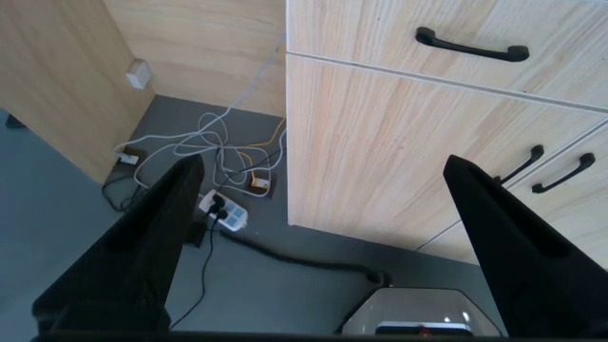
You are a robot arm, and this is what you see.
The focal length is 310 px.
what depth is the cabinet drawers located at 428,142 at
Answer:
53.7 cm.
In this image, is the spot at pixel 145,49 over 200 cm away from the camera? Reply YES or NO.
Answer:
NO.
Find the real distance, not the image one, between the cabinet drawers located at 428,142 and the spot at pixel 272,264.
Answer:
67.1 cm.
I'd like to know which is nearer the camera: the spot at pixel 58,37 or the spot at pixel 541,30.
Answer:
The spot at pixel 541,30.
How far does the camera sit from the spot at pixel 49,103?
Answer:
86.6 cm.
